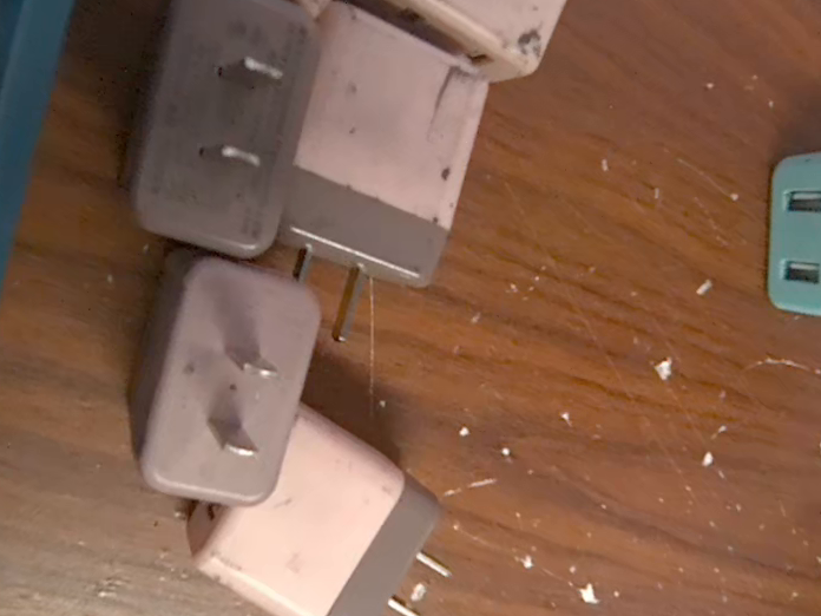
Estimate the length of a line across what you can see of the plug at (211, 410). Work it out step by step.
Physical size ≈ 4.1 cm
Endpoints: (190, 498), (248, 266)
Apparent size = √((248 − 190)² + (498 − 266)²) = 239 px
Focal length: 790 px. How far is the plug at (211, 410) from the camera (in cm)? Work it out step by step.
Depth = focal length × physical size ÷ apparent size = 790 × 4.1 ÷ 239 = 13.6 cm
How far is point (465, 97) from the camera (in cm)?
16.7
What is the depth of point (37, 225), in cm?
16.9
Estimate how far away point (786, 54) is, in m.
0.22
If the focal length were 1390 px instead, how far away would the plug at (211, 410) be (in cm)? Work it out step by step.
Depth = focal length × physical size ÷ apparent size = 1390 × 4.1 ÷ 239 = 23.8 cm
